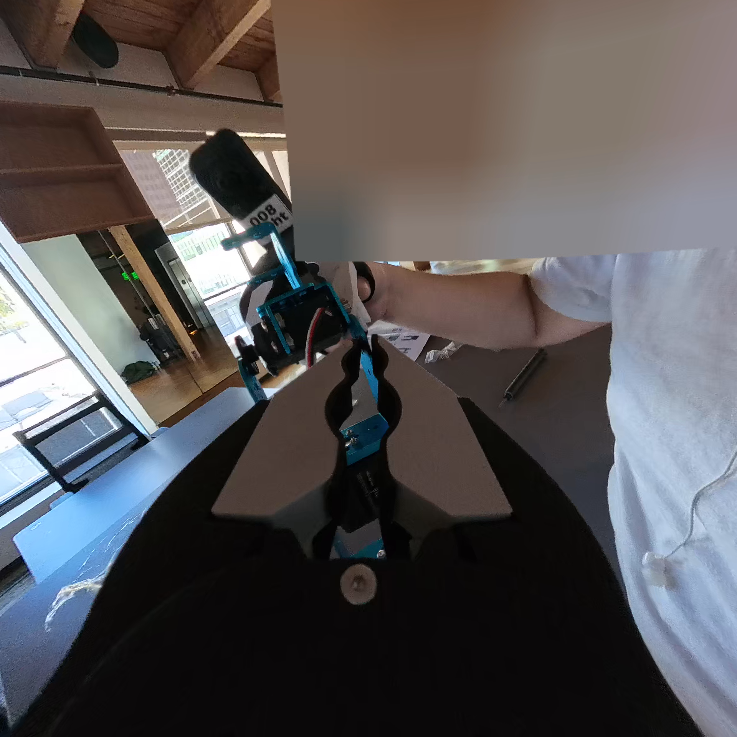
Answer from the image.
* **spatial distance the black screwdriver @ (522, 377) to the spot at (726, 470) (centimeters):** 35.0
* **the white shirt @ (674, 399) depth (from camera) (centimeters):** 22.8
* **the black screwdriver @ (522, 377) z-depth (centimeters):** 54.3
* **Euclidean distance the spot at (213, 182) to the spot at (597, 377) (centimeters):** 57.7
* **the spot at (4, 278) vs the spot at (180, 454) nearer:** spot at (180, 454)
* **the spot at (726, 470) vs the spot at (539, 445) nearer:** spot at (726, 470)
